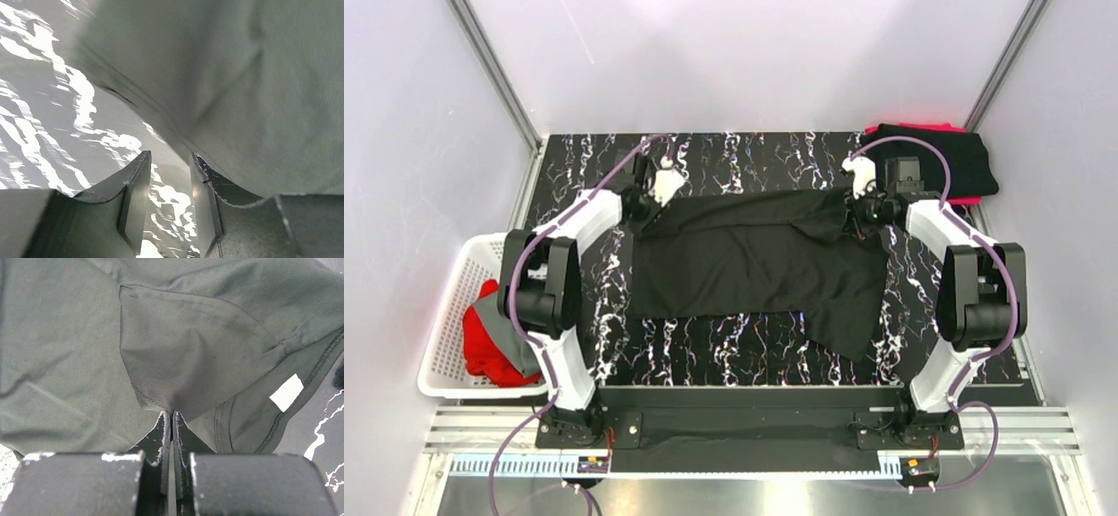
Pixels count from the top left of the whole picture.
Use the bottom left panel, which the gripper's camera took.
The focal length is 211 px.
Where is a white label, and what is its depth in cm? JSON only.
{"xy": [286, 392], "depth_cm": 20.0}
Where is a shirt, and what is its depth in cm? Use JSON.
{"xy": [188, 349], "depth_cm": 20.1}
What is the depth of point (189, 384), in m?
0.198
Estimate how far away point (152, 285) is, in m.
0.205
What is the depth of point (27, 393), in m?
0.236
